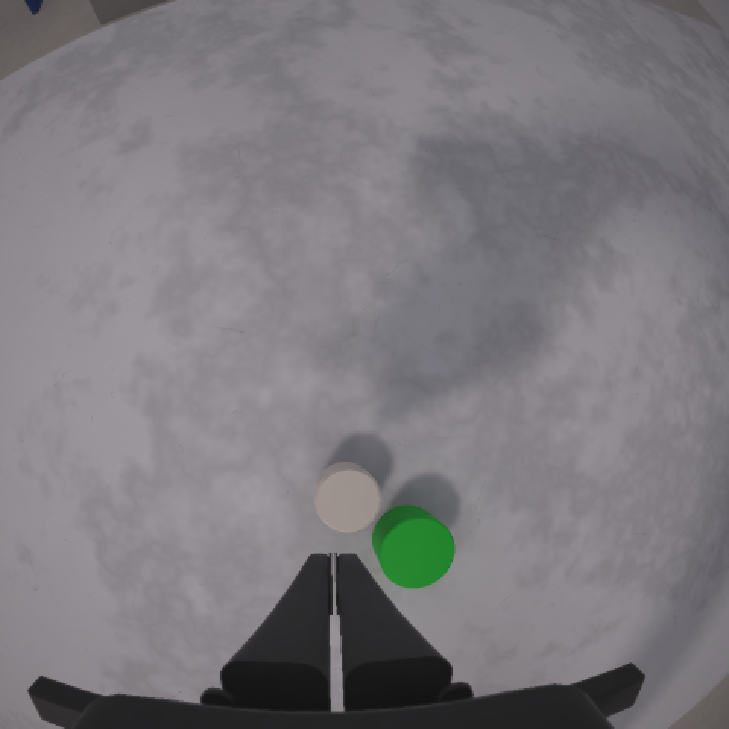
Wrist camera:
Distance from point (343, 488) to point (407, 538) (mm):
36
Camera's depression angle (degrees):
80
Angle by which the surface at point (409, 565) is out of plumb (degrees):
90
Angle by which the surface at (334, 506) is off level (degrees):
0
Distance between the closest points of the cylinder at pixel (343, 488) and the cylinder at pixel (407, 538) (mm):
8
